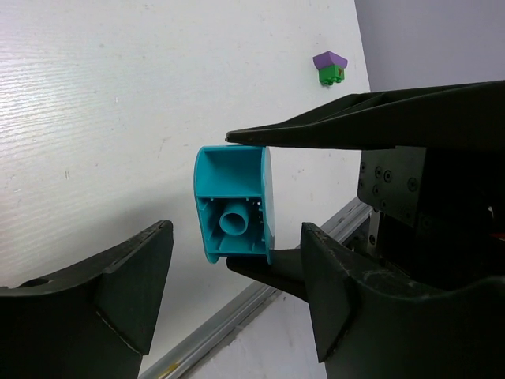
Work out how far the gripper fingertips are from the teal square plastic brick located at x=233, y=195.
2.0 centimetres
